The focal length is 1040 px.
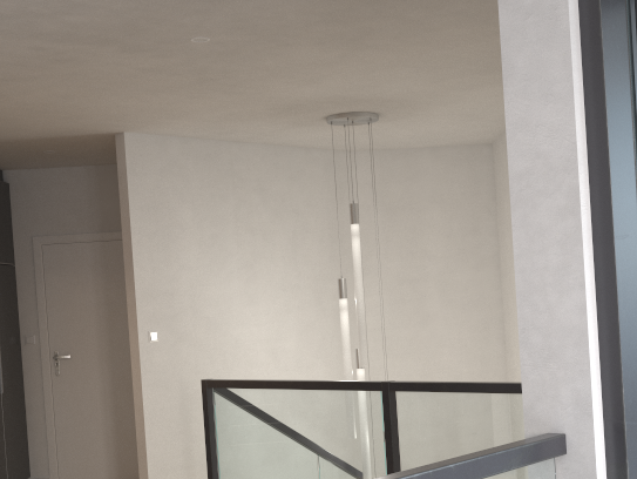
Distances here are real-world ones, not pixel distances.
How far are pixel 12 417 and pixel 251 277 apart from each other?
2.30 metres

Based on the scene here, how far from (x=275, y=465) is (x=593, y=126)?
4.09m

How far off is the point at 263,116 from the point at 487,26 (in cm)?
244

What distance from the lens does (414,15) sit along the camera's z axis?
15.5 ft

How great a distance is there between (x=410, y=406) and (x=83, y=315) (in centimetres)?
439

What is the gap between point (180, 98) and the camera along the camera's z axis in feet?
20.8

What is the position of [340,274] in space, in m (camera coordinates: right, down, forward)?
(0.19, 0.29, 8.80)

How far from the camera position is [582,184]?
2.42 metres

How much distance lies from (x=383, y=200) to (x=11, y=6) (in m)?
5.00

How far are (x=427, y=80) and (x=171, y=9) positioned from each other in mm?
2096

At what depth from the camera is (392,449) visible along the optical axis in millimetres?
5396

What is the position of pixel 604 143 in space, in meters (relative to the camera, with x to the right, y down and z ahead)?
(0.67, -0.23, 2.42)

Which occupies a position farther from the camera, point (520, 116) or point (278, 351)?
point (278, 351)

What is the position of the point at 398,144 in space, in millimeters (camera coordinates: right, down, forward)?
(672, -788, 8767)

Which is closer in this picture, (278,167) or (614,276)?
(614,276)

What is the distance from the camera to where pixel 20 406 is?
8.80 meters

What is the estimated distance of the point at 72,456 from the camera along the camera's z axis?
8.91 metres

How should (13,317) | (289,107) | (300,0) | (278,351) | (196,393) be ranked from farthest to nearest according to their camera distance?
(13,317)
(278,351)
(196,393)
(289,107)
(300,0)

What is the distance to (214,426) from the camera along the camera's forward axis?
6.52 metres

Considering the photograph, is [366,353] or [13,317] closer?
[366,353]

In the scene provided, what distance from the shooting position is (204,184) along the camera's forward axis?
789 centimetres

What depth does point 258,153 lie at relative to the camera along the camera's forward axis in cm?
828

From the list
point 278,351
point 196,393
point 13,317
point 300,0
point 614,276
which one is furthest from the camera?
point 13,317
